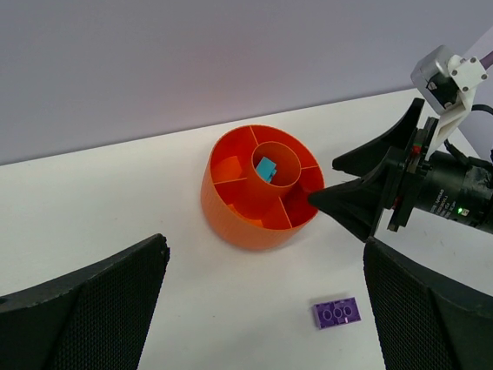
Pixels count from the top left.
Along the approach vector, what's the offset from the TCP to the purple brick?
The fingertips would draw level with the purple brick after a forward move of 0.089 meters.
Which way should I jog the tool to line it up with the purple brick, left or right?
Horizontally, the purple brick is offset from the gripper to the right.
